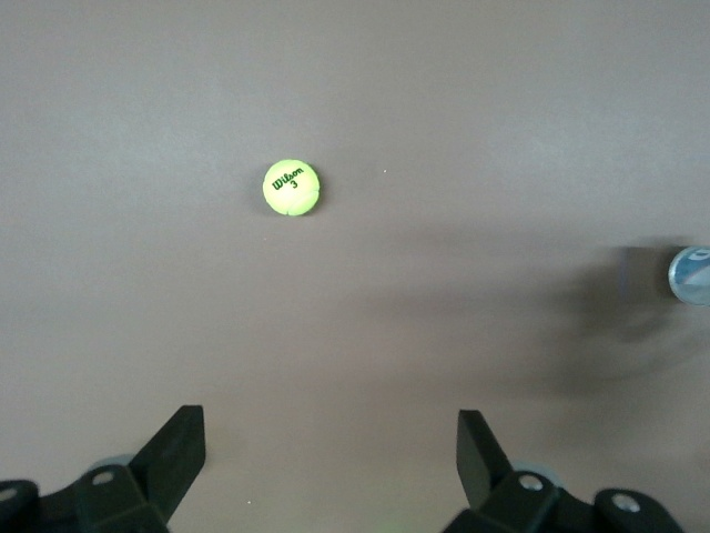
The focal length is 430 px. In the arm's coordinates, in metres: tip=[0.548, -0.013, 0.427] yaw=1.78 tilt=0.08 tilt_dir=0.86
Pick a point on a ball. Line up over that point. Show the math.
Ball: at (292, 185)
Going straight down, the gripper lands at: (336, 270)
Error right in the picture ≈ -0.050 m
Error up in the picture ≈ 0.112 m
Picture right, in the arm's axes = (cos(yaw), sin(yaw)) = (cos(1.78), sin(1.78)) = (-0.208, 0.978)
Picture up, in the arm's axes = (-sin(yaw), cos(yaw)) = (-0.978, -0.208)
Move = error right × picture right + error up × picture up = -0.050 × (-0.208, 0.978) + 0.112 × (-0.978, -0.208) = (-0.099, -0.072) m
New position = tip + move = (0.548, -0.013) + (-0.099, -0.072) = (0.449, -0.085) m
Distance to move = √((-0.099)² + (-0.072)²) = 0.122 m
Lined up to begin with (within 0.02 m)? 0.122 ≥ 0.02, so no
